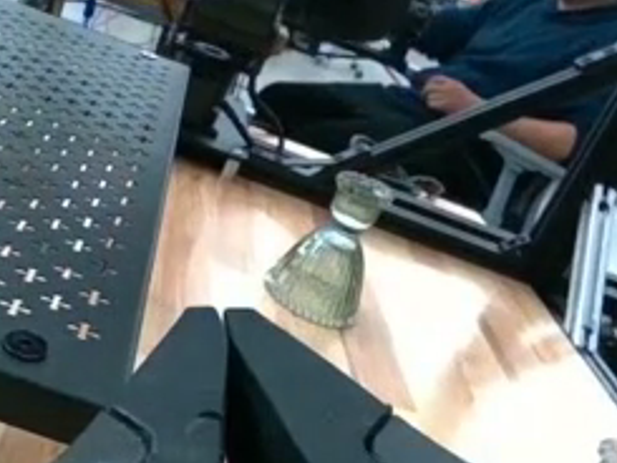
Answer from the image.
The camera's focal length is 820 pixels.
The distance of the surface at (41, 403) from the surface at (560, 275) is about 781 millimeters.
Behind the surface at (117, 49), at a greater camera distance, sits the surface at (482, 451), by 125 millimeters.
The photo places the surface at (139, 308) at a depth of 199 millimeters.
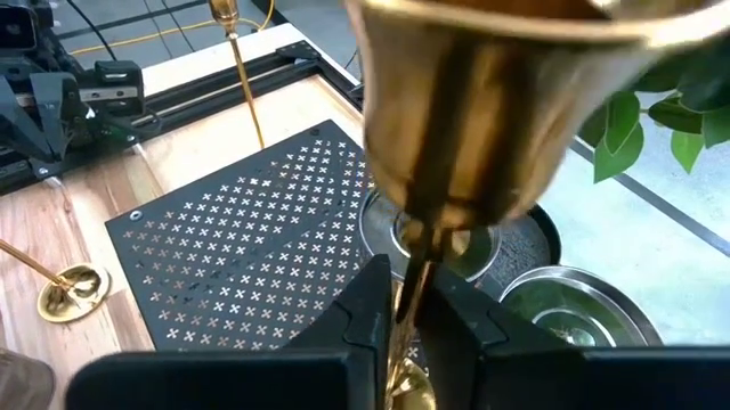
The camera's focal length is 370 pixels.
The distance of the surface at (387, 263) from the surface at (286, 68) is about 617 millimeters.
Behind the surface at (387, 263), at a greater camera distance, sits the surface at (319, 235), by 199 millimeters.
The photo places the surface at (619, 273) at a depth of 1422 millimeters.
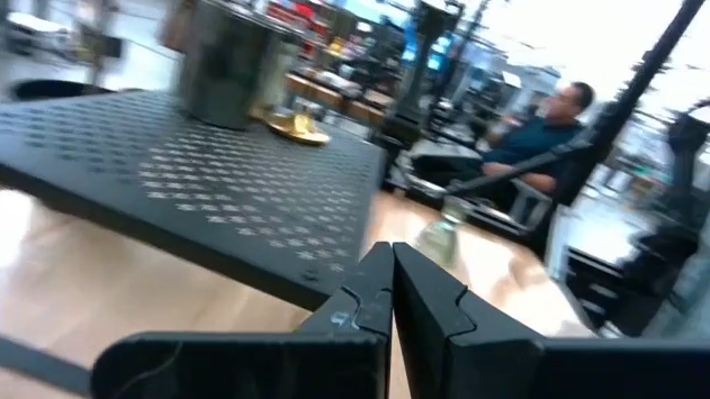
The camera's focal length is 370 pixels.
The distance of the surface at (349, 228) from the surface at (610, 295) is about 1016 millimeters.
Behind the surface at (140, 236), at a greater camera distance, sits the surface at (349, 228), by 58 millimeters.
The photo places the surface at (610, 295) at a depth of 945 millimeters.
